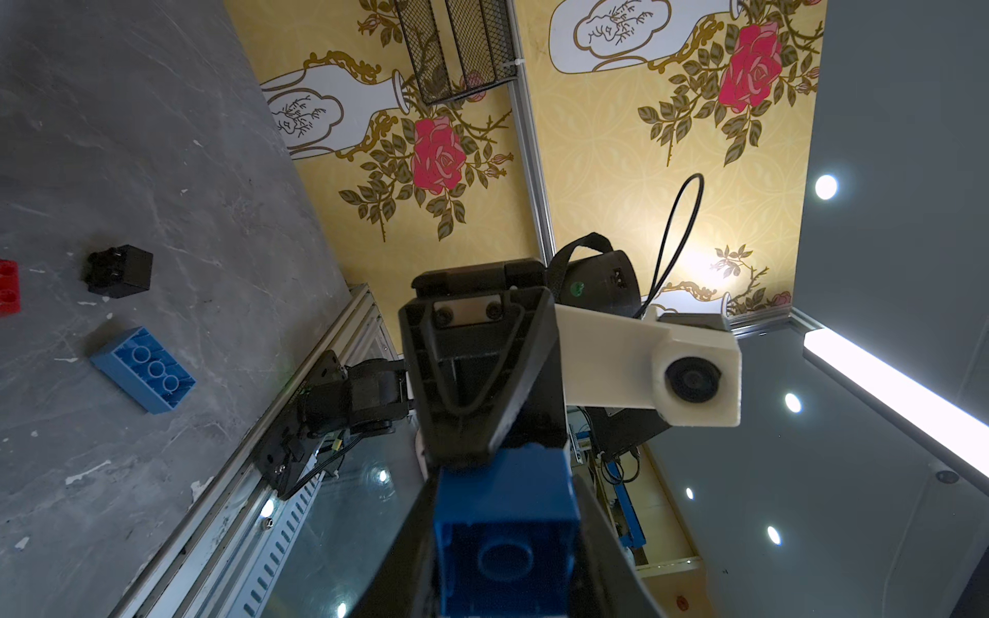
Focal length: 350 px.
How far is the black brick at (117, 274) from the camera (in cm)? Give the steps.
Real size ≈ 4.0 cm
Edges: (117, 246), (117, 298)
Size in pixels = 298 − 246 = 52 px
Distance = focal length × real size ÷ size in pixels = 350 × 4.0 ÷ 52 = 26.9 cm
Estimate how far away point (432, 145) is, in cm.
65.4
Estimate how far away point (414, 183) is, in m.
0.679
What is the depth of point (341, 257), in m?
0.728
